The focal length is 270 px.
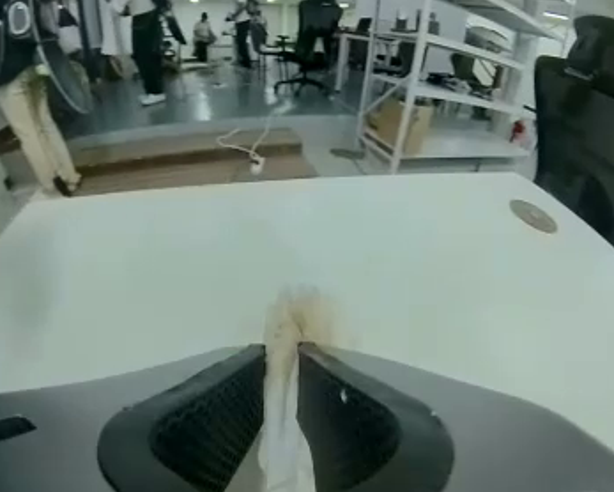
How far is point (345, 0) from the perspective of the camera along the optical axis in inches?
136.29

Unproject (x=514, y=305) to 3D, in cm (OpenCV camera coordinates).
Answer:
(13.5, 4.1, 15.3)

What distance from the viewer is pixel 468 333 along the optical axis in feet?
0.452

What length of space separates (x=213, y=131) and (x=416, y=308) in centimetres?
213.9

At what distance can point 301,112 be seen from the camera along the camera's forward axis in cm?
224.5

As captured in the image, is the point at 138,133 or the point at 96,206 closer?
the point at 96,206

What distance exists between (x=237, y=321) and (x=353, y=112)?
8.586ft

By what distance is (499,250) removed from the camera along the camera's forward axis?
0.193 meters

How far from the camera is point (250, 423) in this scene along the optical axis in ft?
0.317

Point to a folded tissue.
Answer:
[268, 485]

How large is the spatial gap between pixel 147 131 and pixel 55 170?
32.28 inches

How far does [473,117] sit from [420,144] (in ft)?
6.488

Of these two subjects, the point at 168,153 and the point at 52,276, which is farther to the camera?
the point at 168,153

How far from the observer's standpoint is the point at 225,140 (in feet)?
5.854

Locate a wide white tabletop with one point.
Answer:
[464,280]

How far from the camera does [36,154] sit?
1.040 meters

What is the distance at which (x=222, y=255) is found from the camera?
165 millimetres

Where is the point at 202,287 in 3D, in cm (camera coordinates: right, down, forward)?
(-5.9, 2.5, 14.5)

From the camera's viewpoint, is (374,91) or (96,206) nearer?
(96,206)
